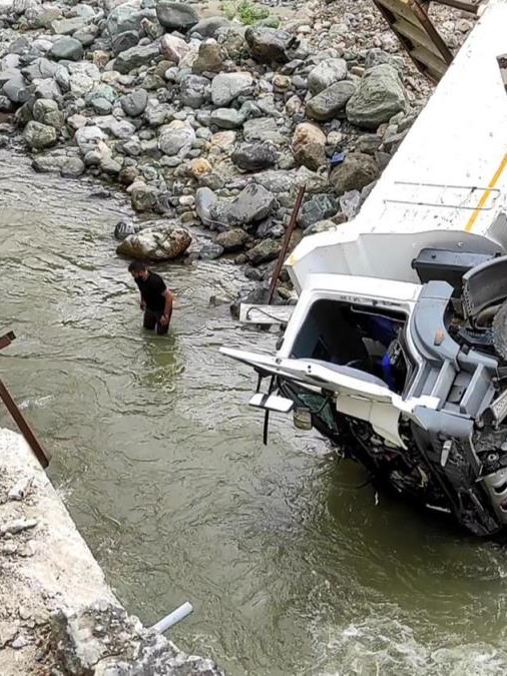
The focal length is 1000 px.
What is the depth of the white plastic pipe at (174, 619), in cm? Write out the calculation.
Edge pixels: (154, 631), (192, 605)
True size: about 15.8 cm
Apparent size = sqrt((192 - 154)^2 + (631 - 605)^2) = 46 px
Depth = focal length * true size / apparent size = 1000 * 15.8 / 46 = 343.5 cm
